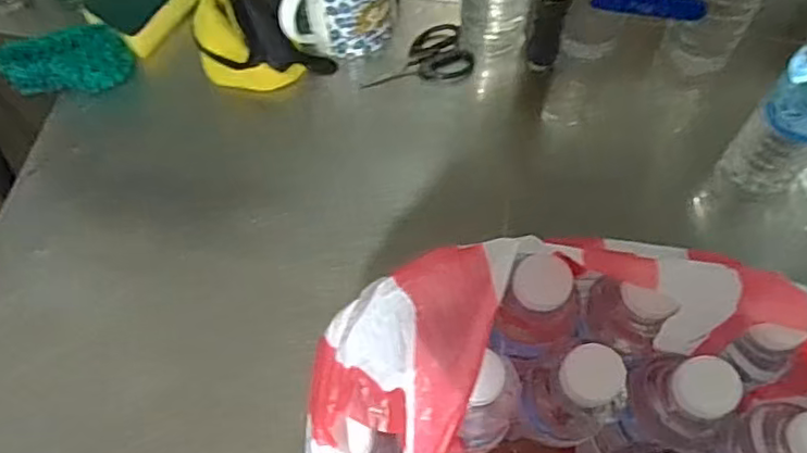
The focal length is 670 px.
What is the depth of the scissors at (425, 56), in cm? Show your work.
Edge pixels: (363, 84), (470, 74)
Physical size across the view ≈ 10.2 cm
Apparent size = √((470 - 363)² + (84 - 74)²) = 107 px
Depth = focal length × physical size / apparent size = 670 × 10.2 / 107 = 63.9 cm
